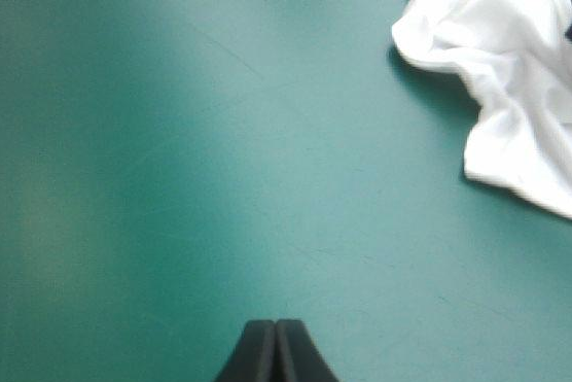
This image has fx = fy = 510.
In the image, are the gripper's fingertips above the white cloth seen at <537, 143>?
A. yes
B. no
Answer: B. no
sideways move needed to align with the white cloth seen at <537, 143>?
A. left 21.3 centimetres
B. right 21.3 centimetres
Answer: B. right 21.3 centimetres
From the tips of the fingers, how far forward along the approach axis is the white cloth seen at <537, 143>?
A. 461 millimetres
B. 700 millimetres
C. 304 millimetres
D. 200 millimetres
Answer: C. 304 millimetres
